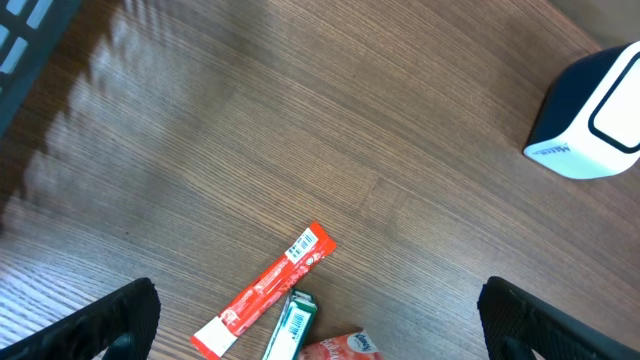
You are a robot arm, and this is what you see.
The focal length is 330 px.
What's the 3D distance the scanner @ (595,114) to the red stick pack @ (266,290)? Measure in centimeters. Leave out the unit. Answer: 35.4
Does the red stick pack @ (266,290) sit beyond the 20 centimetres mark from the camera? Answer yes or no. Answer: yes
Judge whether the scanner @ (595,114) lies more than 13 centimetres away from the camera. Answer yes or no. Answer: yes
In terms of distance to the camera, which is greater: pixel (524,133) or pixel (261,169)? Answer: pixel (524,133)
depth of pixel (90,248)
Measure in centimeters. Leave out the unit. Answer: 27.7
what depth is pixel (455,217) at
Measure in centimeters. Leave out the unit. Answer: 35.3
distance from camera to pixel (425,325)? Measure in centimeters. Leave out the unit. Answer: 34.7
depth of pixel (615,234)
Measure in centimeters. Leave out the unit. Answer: 40.1
